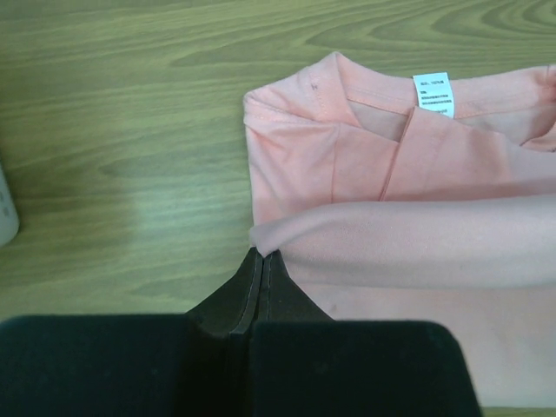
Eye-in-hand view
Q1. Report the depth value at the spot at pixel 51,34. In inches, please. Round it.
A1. 9 inches.

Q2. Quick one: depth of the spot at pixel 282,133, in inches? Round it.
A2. 9 inches.

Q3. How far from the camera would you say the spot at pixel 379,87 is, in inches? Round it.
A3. 9 inches.

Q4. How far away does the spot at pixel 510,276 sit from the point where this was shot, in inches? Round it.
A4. 7 inches.

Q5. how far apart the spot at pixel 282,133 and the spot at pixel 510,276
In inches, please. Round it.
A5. 6 inches.

